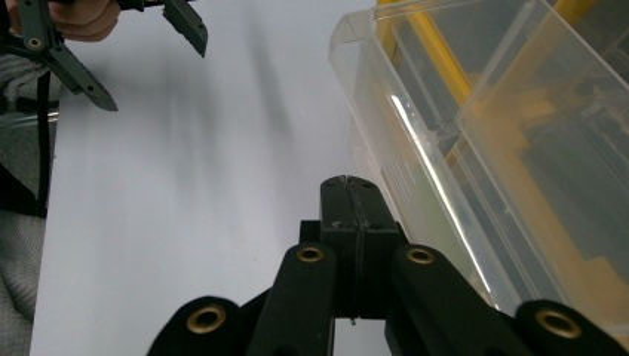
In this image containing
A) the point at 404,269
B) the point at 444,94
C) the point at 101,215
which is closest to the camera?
the point at 404,269

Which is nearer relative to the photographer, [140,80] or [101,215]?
[101,215]

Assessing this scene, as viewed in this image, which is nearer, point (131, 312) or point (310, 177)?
point (131, 312)

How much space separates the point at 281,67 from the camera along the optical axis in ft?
1.199

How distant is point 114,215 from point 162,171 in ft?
0.180

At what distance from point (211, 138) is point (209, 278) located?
0.135m

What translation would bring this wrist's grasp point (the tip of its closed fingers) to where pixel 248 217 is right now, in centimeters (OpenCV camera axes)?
(-6.6, 2.8, 17.1)

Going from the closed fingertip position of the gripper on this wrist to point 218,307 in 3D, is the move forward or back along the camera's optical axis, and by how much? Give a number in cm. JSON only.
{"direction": "back", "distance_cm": 5.1}

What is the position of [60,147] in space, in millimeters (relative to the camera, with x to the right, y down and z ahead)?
(-244, -29, 307)

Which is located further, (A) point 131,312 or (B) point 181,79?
(B) point 181,79

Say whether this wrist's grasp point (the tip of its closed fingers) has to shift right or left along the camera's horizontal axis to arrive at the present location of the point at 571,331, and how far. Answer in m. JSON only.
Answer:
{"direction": "right", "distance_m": 0.036}

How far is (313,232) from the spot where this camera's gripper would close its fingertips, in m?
0.022

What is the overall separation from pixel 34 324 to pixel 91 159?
142mm

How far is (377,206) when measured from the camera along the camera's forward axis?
3.80 inches

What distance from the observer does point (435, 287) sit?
0.064 meters

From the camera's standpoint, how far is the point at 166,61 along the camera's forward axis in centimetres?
36.4

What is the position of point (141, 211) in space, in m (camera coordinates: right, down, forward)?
(-0.151, 0.030, 0.282)

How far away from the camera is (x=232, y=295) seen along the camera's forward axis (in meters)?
0.252

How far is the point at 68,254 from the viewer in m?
0.262

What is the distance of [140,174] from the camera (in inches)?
11.75

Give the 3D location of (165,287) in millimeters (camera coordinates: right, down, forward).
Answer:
(-117, 86, 254)

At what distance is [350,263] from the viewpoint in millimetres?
83

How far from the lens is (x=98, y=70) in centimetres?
35.4

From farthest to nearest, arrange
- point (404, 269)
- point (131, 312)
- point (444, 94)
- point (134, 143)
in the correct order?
point (134, 143) → point (131, 312) → point (444, 94) → point (404, 269)

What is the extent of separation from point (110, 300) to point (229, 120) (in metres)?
0.188

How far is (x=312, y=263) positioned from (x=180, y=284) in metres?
0.221
